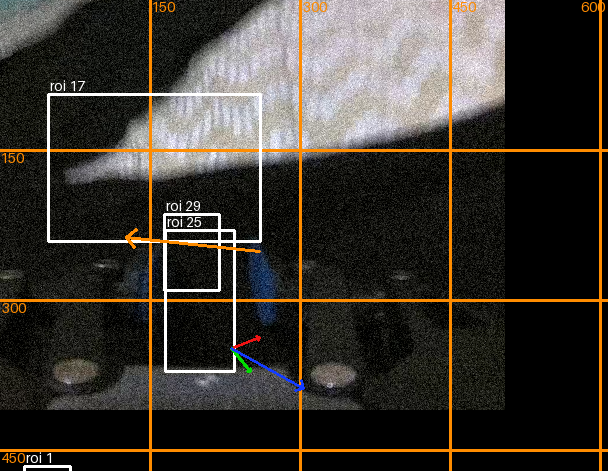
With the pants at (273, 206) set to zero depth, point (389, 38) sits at 65 millimeters.
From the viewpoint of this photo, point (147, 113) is 270 millimeters away.
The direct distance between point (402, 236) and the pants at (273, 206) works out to 49 millimeters.
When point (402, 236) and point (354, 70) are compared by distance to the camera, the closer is point (402, 236).
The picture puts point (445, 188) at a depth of 142 millimeters.
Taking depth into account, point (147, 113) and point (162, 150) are 39 millimeters apart.
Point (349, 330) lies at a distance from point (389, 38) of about 201 millimeters.
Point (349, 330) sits 74 millimeters from the camera.
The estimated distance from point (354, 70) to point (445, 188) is 108 millimeters.
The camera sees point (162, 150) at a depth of 246 millimeters.
